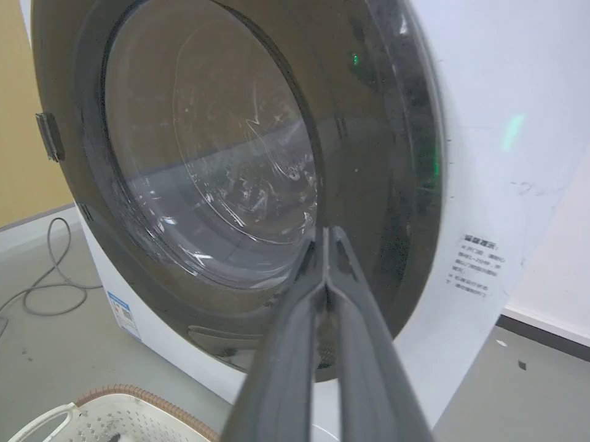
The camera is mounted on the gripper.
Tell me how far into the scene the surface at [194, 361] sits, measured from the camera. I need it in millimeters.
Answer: about 538 millimetres
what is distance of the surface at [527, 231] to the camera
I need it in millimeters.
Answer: about 177 millimetres
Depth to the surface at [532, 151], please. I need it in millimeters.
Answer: about 160 millimetres
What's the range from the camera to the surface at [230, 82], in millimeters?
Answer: about 302 millimetres
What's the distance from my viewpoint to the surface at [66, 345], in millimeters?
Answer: about 663 millimetres
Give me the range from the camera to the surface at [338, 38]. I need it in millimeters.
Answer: about 183 millimetres
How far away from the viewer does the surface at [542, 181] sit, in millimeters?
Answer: about 162 millimetres
